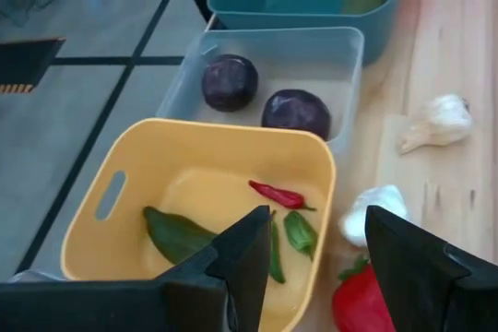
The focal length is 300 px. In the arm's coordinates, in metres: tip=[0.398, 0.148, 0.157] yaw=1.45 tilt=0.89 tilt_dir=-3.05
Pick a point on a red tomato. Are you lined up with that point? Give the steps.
Red tomato: pixel (361, 300)
Going straight down, the gripper lands at: (346, 274)
Gap right in the image ≈ 0.009 m
Gap up in the image ≈ -0.018 m
Image right, in the arm's axes = (cos(yaw), sin(yaw)) = (cos(1.45), sin(1.45)) = (0.121, 0.993)
Image up, in the arm's axes = (-sin(yaw), cos(yaw)) = (-0.993, 0.121)
Move = gap right * image right + gap up * image up = 0.009 * (0.121, 0.993) + (-0.018) * (-0.993, 0.121) = (0.019, 0.007) m
Goal = tip + move = (0.398, 0.148) + (0.019, 0.007) = (0.417, 0.155) m
Distance to move = sqrt(0.019^2 + 0.007^2) = 0.02025 m
Lined up (within 0.02 m)? 0.02025 >= 0.02, so no
